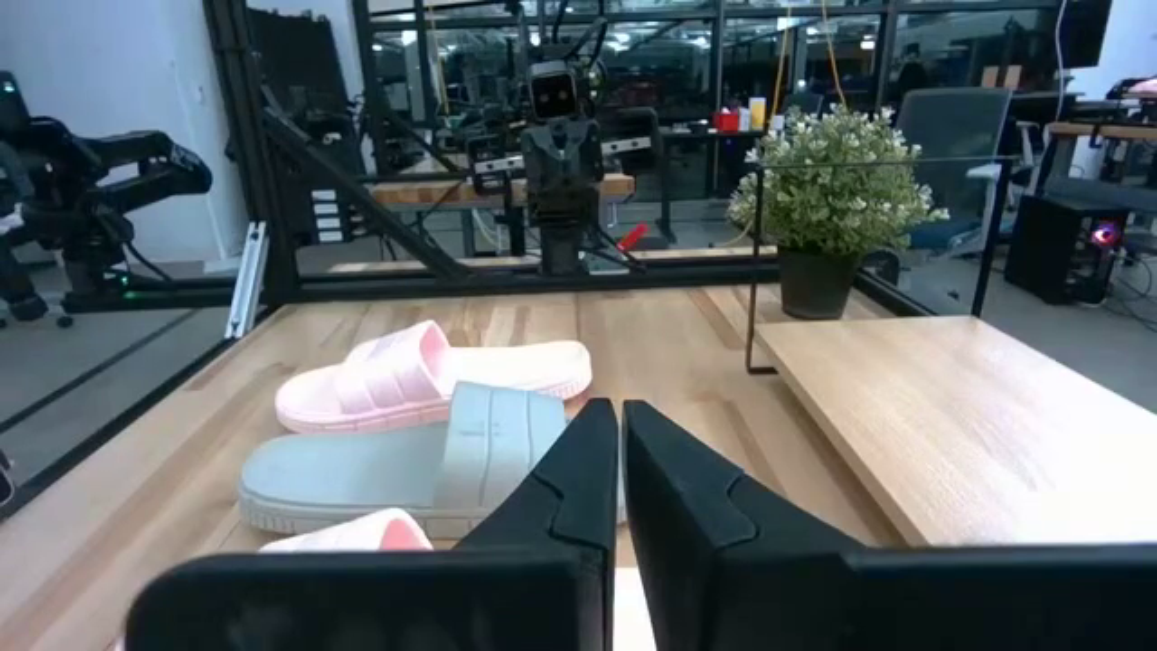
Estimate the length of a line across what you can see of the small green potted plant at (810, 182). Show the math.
True size: about 16.0 cm
Endpoints: (767, 135), (873, 251)
Size in the image = sqrt((873 - 767)^2 + (251 - 135)^2) = 157 px
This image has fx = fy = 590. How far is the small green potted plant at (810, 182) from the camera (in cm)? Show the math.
Distance from the camera = focal length * true size / size in the image = 590 * 16.0 / 157 = 60.1 cm
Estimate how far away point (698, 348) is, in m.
0.599
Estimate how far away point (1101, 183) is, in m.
3.479
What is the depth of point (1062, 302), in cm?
340.0
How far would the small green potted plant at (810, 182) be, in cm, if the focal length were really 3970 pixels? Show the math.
Distance from the camera = focal length * true size / size in the image = 3970 * 16.0 / 157 = 404.6 cm
